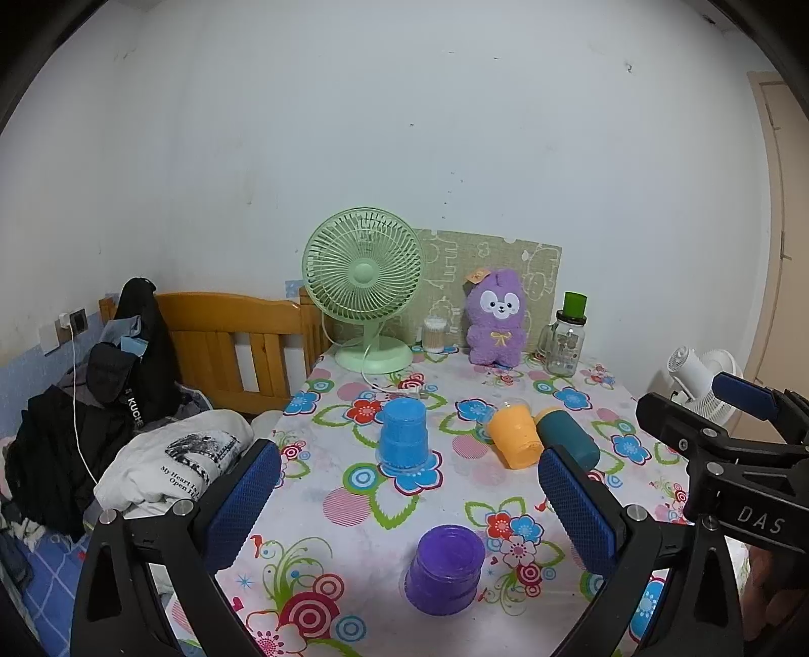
how far away is the green fan from the camera in this shot
[centimeters] No need to be exact.
About 50 cm from the camera.

how far away is the purple cup @ (442, 578) from the camera in this shot
[centimeters] No need to be exact.
About 18 cm from the camera.

how far away is the blue cup @ (403, 438) from the camera in this shot
[centimeters] No need to be exact.
About 37 cm from the camera.

how far away is the purple plush toy from the camera in this shot
[centimeters] No need to be exact.
About 66 cm from the camera.

how far away is the orange cup @ (512, 429) from the camera in this shot
[centimeters] No need to be exact.
About 39 cm from the camera.

need width of the blue cup @ (403, 438)
[centimeters] No need to be exact.
Roughly 6 cm.

Give me the direct distance from the purple plush toy @ (495, 304) to the orange cup @ (512, 429). [centimeters] No need to be exact.
Approximately 35 cm.

